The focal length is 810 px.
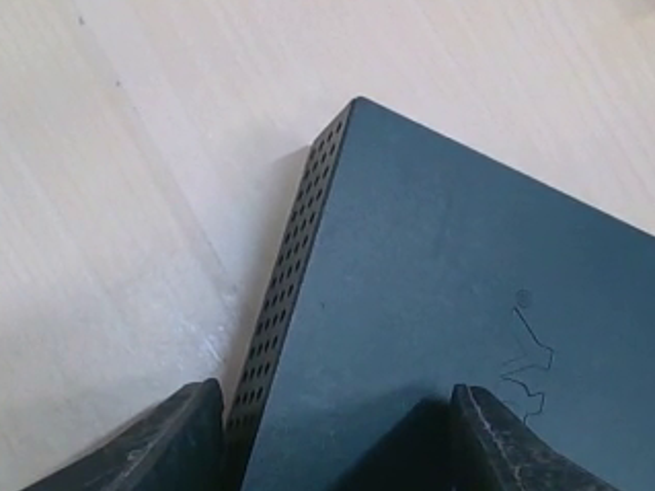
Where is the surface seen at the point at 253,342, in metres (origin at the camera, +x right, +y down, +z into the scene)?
(-0.014, 0.019, 0.156)

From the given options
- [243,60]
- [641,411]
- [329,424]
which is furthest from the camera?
[243,60]

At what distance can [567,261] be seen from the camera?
0.159 metres

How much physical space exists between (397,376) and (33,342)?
0.066 m

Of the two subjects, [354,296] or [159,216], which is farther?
[159,216]

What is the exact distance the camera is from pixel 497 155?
194 mm

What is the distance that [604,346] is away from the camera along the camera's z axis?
157 mm

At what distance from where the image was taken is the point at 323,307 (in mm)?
139

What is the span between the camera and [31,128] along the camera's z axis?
0.158 m

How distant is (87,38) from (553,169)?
11.1 cm

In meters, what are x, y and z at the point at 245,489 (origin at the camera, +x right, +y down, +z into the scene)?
(-0.013, 0.039, 0.127)

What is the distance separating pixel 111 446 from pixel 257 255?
63mm

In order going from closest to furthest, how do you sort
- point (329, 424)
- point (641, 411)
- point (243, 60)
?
1. point (329, 424)
2. point (641, 411)
3. point (243, 60)

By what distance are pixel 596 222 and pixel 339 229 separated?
5.7 cm

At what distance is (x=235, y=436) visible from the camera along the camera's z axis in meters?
0.143

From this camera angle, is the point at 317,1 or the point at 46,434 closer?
the point at 46,434

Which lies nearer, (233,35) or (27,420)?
(27,420)

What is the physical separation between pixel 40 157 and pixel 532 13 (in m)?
0.127

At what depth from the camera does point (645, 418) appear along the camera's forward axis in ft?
0.512

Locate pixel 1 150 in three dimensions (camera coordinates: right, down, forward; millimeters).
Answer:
(-61, -17, 154)

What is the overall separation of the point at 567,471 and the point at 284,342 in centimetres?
5.5

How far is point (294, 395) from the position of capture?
0.133 m

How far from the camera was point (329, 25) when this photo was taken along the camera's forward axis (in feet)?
0.613
